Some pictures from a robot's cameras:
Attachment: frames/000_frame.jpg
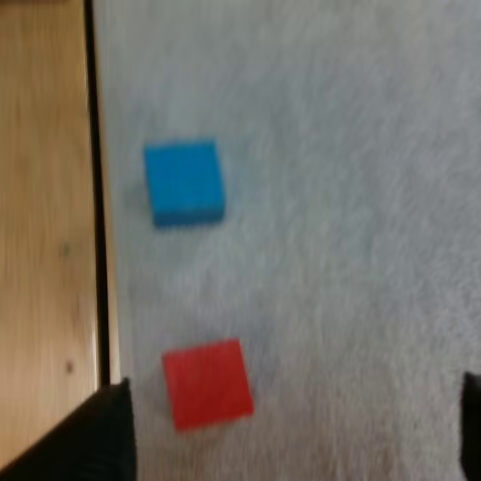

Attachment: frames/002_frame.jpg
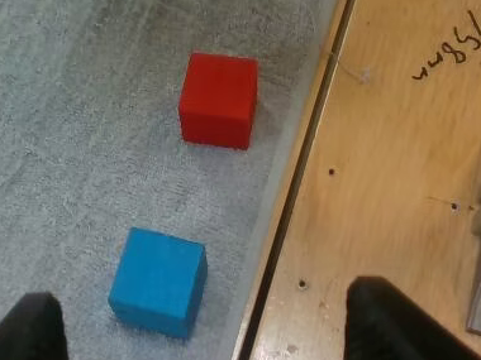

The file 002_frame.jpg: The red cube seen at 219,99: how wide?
4.2 cm, roughly.
